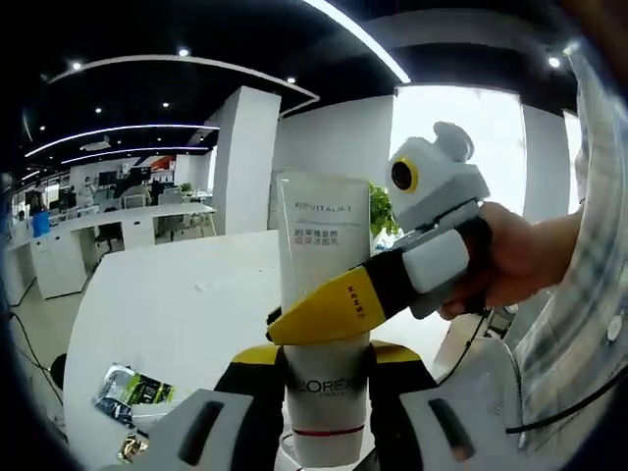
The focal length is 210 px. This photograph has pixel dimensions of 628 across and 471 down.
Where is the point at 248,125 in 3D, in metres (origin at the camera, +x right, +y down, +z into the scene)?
(-1.011, -1.655, 2.311)

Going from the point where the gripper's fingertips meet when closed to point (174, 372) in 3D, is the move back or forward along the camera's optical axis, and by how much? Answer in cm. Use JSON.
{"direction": "forward", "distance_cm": 11.9}

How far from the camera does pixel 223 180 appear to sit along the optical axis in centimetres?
243.9

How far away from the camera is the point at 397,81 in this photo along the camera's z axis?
6.822 ft

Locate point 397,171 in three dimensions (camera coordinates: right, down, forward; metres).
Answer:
(0.056, -0.058, 0.141)

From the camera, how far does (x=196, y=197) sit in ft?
12.852

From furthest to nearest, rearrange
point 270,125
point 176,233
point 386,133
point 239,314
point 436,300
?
point 176,233 > point 270,125 > point 386,133 > point 239,314 > point 436,300

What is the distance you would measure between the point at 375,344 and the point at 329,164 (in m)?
3.115

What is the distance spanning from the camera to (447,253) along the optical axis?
0.259ft

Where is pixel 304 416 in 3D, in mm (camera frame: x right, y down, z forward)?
(-10, 86, 79)

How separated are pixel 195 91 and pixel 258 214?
2.573 m

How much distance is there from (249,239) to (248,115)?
2.188 meters

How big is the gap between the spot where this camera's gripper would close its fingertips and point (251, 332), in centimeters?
34.7

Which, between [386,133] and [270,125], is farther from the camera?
[270,125]

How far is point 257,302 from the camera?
52.1 cm

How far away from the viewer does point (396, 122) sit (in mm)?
2206

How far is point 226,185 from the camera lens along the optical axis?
240.6 centimetres

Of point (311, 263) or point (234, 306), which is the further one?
point (234, 306)

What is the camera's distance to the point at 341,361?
0.272ft

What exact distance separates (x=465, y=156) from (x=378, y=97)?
3.039 meters

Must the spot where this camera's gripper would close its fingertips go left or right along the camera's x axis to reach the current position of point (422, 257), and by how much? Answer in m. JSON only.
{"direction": "right", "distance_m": 0.044}

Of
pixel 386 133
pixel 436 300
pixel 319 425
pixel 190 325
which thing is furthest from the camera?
pixel 386 133

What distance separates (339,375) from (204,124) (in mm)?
5176

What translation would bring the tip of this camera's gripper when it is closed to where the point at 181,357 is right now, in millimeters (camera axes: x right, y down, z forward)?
(-268, 158, 158)

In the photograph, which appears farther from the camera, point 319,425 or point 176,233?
point 176,233

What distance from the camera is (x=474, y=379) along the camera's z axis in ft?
0.622

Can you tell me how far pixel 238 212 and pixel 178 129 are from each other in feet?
11.542
